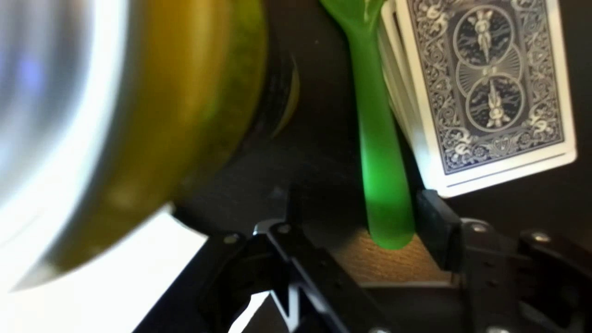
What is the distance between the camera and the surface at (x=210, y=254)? The image puts the surface at (x=210, y=254) at a depth of 10.8 cm.
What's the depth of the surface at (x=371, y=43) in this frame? Along the camera's viewing axis, the surface at (x=371, y=43) is 14.8 cm out.
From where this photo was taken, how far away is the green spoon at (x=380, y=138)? The z-distance from the camera to the green spoon at (x=380, y=138) is 15.2 cm.
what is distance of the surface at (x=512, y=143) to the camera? The range from the camera to the surface at (x=512, y=143) is 15.2 cm.
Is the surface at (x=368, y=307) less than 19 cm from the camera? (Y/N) Y.
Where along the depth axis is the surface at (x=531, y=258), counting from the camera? The surface at (x=531, y=258) appears at a camera distance of 11.3 cm.
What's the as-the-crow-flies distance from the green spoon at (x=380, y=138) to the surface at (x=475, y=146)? In the real scene, the green spoon at (x=380, y=138) and the surface at (x=475, y=146) are separated by 4.3 cm, point to point.
